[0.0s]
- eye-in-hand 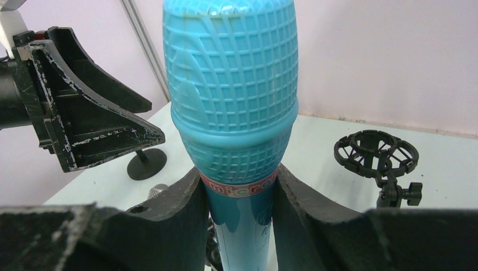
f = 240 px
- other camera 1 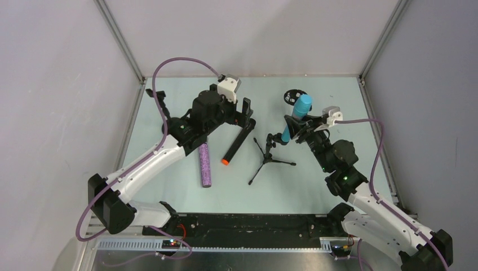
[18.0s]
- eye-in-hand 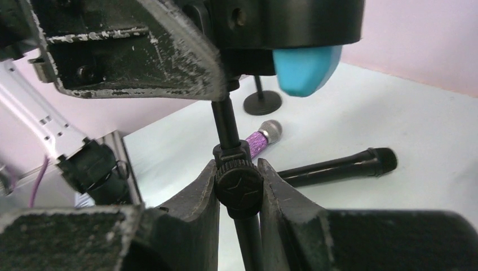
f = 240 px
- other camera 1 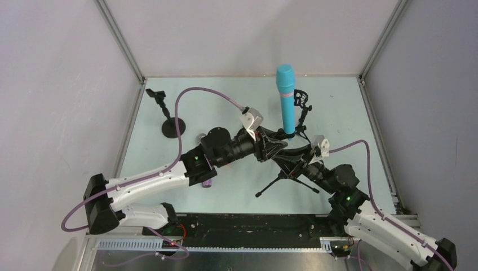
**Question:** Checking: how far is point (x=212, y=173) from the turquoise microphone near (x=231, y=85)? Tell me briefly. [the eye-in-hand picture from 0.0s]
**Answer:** Close to 38 mm.

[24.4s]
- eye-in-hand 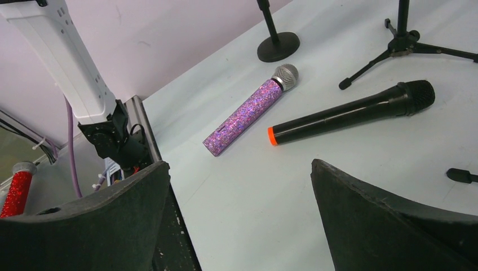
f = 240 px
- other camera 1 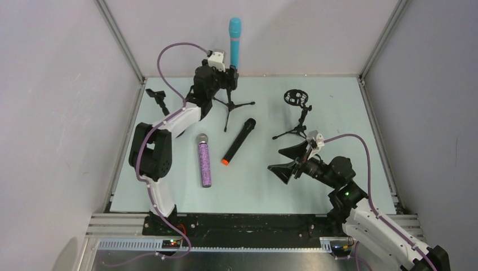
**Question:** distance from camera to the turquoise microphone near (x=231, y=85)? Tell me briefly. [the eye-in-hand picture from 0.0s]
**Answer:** 63 mm from the camera.

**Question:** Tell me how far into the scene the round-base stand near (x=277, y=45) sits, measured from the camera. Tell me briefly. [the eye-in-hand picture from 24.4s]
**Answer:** Roughly 608 mm from the viewpoint.

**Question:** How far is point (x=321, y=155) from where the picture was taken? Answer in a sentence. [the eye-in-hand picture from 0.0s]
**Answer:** The depth is 564 mm.

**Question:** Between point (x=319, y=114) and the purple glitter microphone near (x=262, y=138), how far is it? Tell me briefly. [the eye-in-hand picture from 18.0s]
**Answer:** About 177 mm, straight-line.

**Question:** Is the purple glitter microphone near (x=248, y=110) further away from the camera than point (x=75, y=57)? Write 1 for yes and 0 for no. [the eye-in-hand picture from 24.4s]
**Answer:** 1

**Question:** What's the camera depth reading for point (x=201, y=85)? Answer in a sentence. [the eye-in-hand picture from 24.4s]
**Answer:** It's 660 mm away.

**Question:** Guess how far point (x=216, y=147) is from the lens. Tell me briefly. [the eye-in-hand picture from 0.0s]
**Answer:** Maybe 74 mm.

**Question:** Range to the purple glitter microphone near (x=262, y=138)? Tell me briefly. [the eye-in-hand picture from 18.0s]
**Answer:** Depth: 518 mm.

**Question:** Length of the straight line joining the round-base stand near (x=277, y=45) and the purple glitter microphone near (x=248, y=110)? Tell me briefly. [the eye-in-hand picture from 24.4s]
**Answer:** About 246 mm.

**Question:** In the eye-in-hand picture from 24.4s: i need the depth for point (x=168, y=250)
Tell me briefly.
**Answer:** Looks like 372 mm.

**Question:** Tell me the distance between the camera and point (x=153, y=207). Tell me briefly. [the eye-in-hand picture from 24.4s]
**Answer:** Depth: 121 mm.

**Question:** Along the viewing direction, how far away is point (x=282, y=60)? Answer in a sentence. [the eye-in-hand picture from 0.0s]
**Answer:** It's about 66 mm away.

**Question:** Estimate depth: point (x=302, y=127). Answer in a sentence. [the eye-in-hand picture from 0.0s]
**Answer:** The camera is 654 mm from point (x=302, y=127).

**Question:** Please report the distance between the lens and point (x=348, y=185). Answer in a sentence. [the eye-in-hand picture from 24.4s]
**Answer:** I'd estimate 101 mm.

